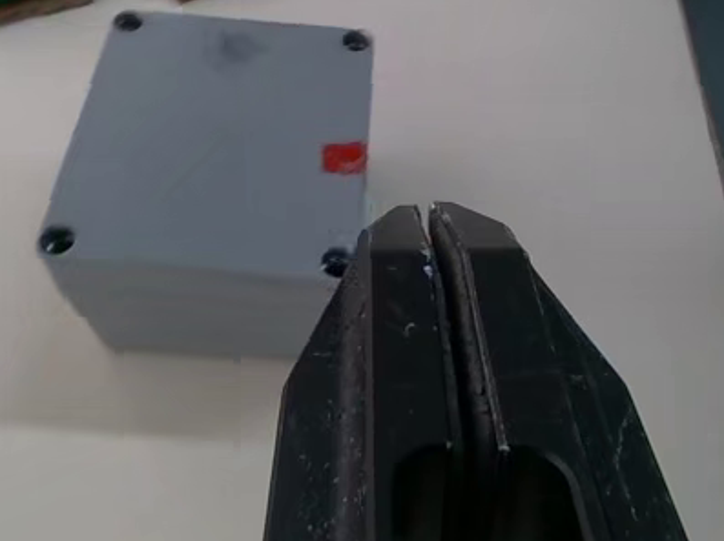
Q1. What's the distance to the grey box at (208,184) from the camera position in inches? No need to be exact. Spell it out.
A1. six inches

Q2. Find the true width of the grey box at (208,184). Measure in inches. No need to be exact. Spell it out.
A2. three inches

